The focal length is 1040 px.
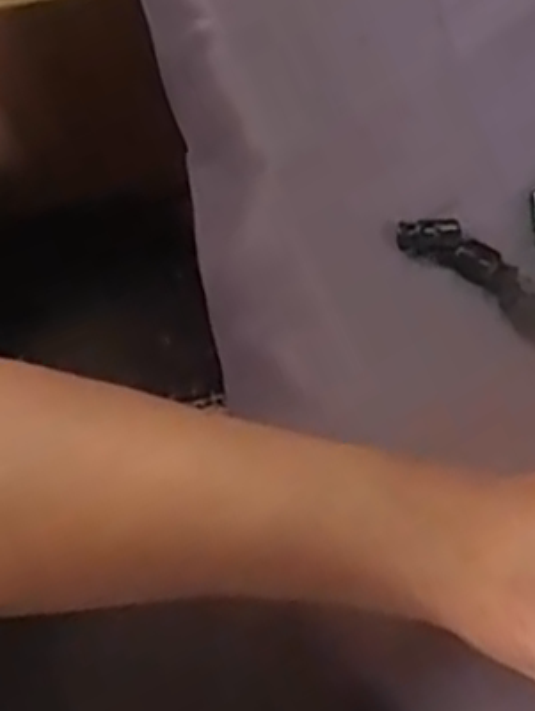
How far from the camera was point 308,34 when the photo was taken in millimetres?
373

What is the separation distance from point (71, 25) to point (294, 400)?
1.567 feet

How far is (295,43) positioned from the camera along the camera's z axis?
0.374m

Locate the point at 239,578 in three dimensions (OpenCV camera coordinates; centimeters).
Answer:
(-0.7, 5.8, 28.6)

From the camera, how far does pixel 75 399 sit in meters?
0.309

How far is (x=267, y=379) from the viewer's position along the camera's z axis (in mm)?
349

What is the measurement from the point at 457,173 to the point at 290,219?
0.060 m

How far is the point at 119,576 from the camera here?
0.296 meters

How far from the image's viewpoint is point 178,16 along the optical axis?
399 millimetres

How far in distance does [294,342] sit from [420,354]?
4.3cm

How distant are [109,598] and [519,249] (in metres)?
0.166

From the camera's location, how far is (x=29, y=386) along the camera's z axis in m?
0.311

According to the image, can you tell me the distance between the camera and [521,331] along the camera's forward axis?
0.330 m

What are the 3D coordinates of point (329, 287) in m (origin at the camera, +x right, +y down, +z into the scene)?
(0.021, -0.024, 0.350)

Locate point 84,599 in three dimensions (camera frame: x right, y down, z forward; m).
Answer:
(-0.051, 0.067, 0.306)

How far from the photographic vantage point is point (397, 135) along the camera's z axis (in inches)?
14.08
